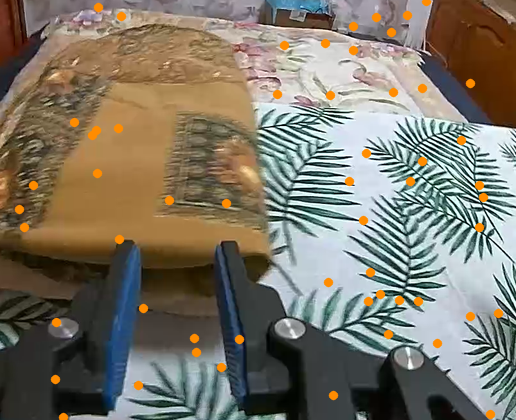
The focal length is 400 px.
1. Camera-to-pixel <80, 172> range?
0.193 m
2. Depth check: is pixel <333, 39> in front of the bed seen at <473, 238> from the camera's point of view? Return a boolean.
False
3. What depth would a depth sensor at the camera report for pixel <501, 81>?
1.564 m
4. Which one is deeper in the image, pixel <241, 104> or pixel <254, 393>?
Pixel <241, 104>
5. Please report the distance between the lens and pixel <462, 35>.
1.813 m
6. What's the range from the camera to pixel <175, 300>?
0.192 m
